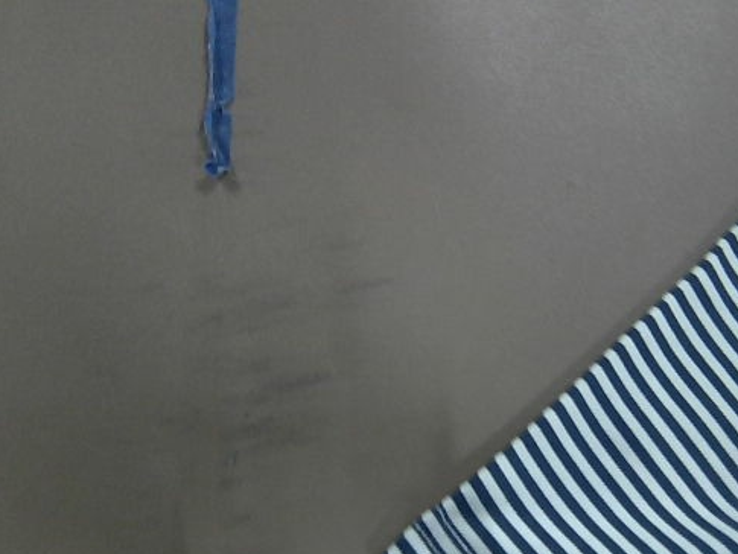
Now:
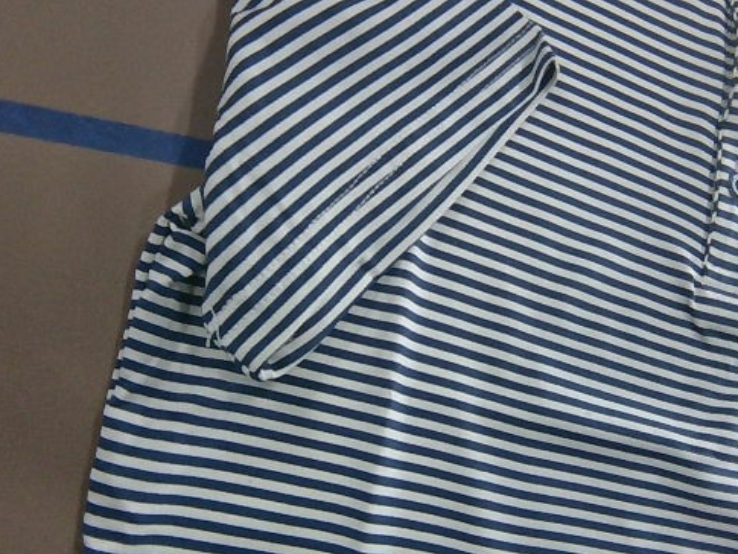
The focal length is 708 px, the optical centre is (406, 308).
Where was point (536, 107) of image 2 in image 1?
out of view
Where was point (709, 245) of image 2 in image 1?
out of view
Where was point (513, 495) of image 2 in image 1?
out of view
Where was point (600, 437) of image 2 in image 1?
out of view
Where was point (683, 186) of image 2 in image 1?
out of view
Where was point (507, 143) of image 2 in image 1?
out of view
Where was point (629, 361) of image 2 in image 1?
out of view
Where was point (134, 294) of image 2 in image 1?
out of view
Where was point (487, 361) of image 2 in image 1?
out of view
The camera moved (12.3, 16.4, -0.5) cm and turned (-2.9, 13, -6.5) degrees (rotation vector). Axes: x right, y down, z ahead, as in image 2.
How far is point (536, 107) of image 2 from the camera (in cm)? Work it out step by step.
Same point in image 1: out of view, so can't triangulate
Depth: about 27.2 cm
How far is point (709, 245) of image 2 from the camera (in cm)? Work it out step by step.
Same point in image 1: out of view, so can't triangulate
Depth: about 29.4 cm
